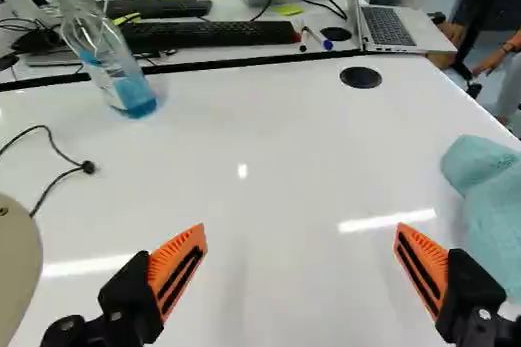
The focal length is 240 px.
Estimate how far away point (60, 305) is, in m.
0.227
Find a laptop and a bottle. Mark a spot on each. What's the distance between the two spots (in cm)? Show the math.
Laptop: at (391, 28), depth ≈ 64.3 cm
Bottle: at (91, 34), depth ≈ 32.3 cm
Offset across the image ≈ 57.7 cm
Depth offset = 64.3 − 32.3 = 32.0 cm
Straight-line distance = √(offset across the image² + depth offset²) = √(57.7² + 32.0²) = 66.0 cm
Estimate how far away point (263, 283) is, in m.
0.245
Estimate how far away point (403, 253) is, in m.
0.165
